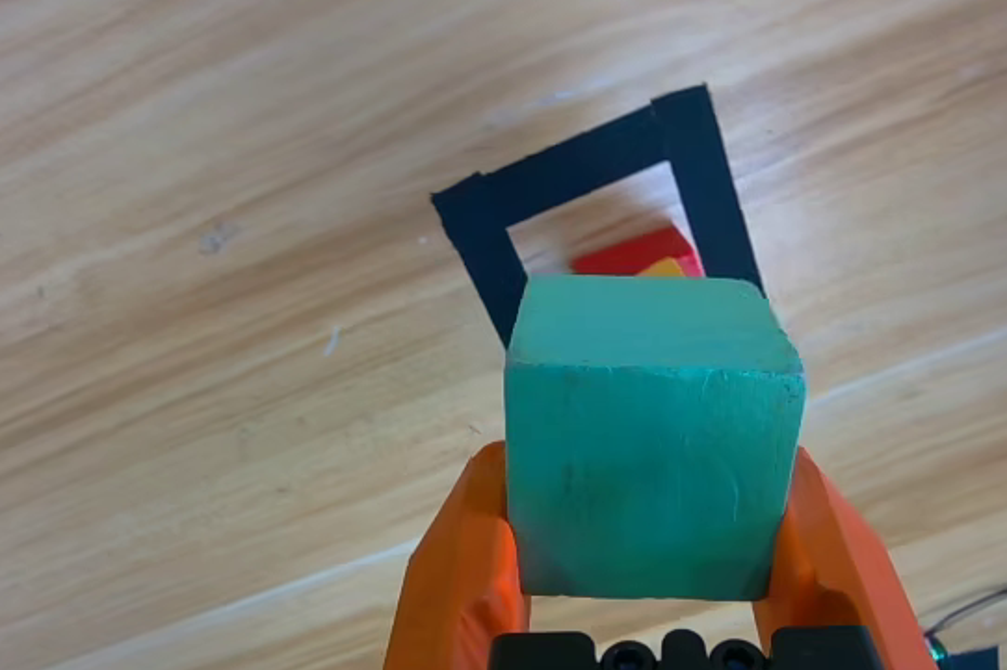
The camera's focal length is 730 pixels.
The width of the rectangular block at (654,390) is 39 mm.
